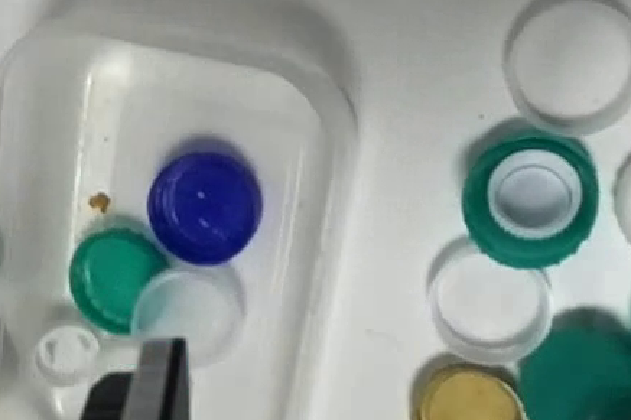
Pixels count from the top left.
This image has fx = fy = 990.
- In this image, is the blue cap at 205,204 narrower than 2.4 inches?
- Yep
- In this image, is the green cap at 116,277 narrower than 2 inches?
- Yep
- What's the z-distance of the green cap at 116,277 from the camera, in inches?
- Approx. 14.4 inches
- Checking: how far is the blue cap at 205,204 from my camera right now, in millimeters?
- Approx. 348 millimeters
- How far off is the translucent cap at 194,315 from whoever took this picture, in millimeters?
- Approx. 370 millimeters
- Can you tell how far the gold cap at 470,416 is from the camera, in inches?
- Approx. 13.5 inches
